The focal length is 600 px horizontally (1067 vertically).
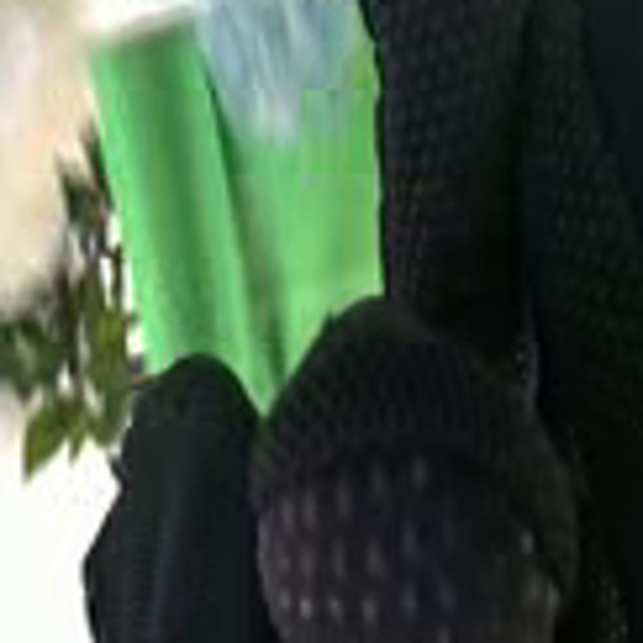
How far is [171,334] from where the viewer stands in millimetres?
1314

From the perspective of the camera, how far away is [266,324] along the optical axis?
1287mm

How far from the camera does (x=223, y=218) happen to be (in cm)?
127.4

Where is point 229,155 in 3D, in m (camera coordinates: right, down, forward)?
(-0.181, -0.186, 1.256)

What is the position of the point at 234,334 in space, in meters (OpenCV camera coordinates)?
(-0.179, 0.018, 1.296)

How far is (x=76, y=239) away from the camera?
2.827 meters

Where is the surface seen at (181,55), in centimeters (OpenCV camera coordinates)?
(-27.0, -29.3, 124.9)

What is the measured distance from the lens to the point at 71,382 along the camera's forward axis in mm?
2780

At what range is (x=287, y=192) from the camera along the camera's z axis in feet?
4.075

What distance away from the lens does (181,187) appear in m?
1.277

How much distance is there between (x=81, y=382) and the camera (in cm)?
280.0

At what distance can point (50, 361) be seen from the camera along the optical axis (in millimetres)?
2744
